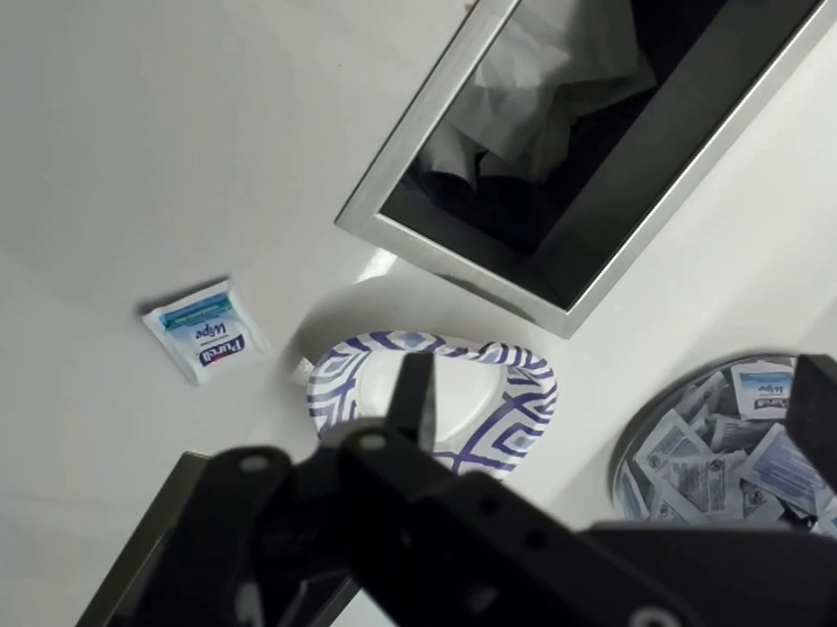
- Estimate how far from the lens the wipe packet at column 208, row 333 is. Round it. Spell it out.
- Thirty-eight centimetres
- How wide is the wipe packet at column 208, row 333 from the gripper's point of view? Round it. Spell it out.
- Five centimetres
